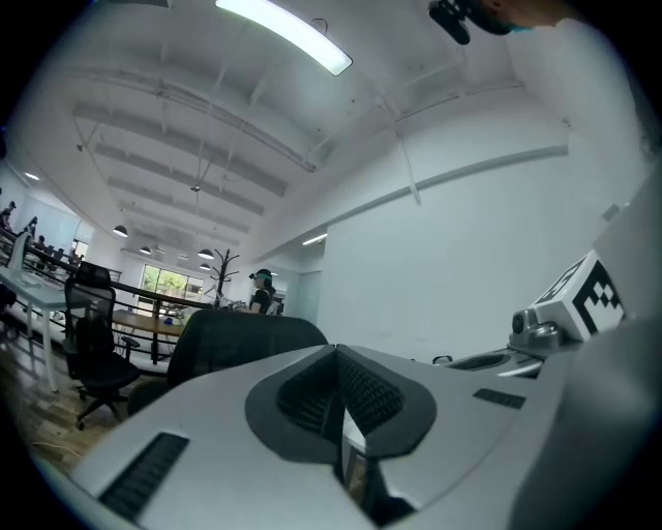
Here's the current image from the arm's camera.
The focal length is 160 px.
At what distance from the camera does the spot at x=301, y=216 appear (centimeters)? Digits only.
222.6
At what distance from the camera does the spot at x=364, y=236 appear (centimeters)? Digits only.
132.9
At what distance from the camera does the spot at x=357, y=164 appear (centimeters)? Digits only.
157.9
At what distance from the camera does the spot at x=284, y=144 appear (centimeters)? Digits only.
182.4
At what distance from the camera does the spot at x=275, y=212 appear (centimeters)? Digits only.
323.8
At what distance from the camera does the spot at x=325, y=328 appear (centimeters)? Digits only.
139.4
